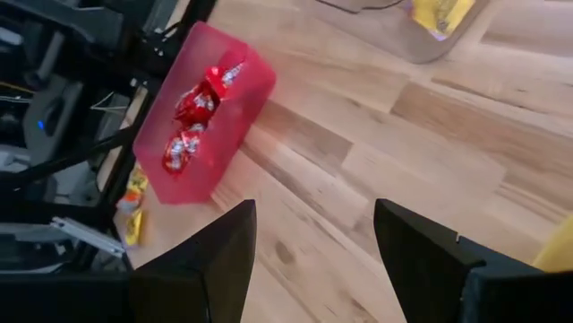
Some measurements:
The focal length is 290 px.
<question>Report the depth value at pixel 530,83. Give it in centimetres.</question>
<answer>23.5 cm.</answer>
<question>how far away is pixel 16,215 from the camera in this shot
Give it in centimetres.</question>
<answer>53.4 cm.</answer>
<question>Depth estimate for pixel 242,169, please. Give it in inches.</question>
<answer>16.8 in.</answer>
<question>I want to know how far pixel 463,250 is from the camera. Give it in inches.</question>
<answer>2.6 in.</answer>
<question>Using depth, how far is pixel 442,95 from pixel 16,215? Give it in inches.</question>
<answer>28.5 in.</answer>
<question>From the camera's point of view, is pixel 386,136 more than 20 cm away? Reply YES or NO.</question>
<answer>YES.</answer>
